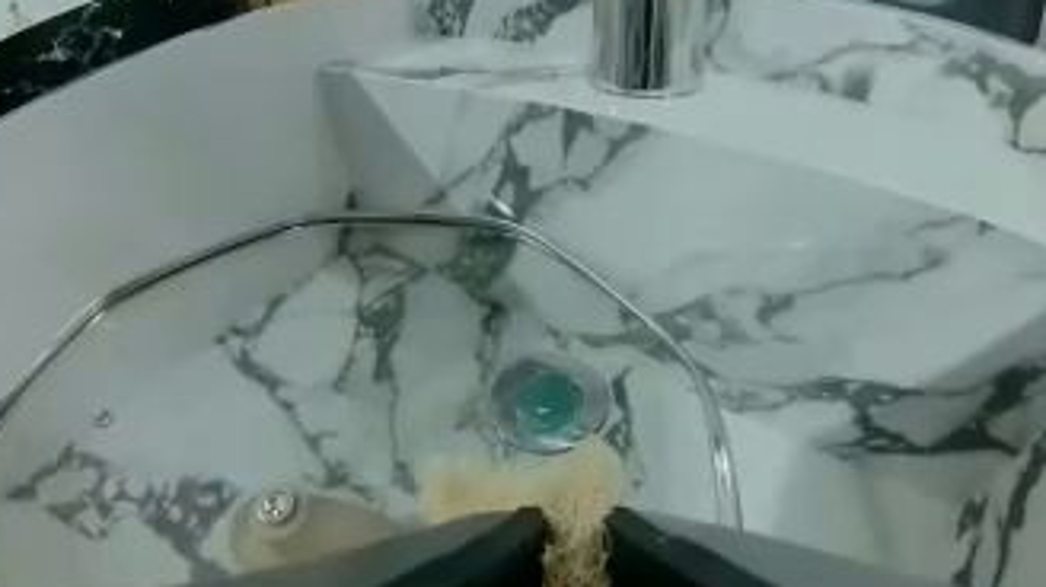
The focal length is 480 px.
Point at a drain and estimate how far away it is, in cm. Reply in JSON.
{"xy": [550, 400], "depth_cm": 22.8}
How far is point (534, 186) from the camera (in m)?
0.211
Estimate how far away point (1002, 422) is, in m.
0.138
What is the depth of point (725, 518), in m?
0.177
